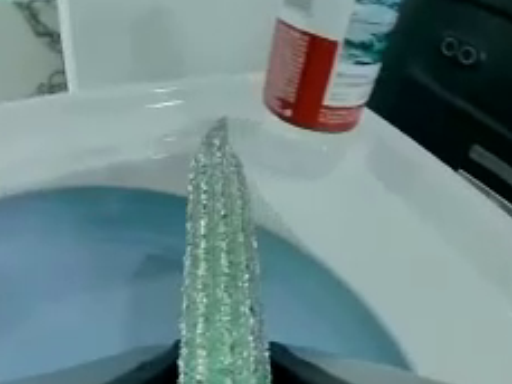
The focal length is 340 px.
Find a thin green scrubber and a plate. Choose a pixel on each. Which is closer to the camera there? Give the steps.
Thin green scrubber: at (229, 322), depth ≈ 8.3 cm
Plate: at (23, 273), depth ≈ 14.5 cm
Comparison: 8.3 < 14.5
Closer to the camera: thin green scrubber
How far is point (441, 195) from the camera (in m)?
0.188
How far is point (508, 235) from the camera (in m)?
0.162
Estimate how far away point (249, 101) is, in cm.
26.2
